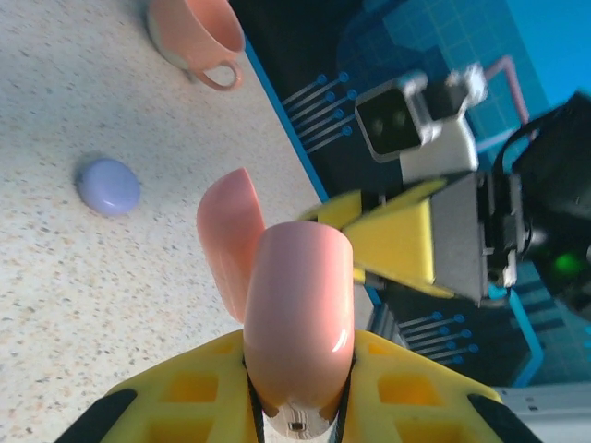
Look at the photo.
(1) What width must the gripper clear to close on the smooth outer shell at (298, 320)? [metres] No need to be exact. Digits only.
Solution: 0.02
(2) What's the span of the smooth outer shell at (298, 320) along its longest direction? [metres] No need to be exact. Digits only.
Solution: 0.03
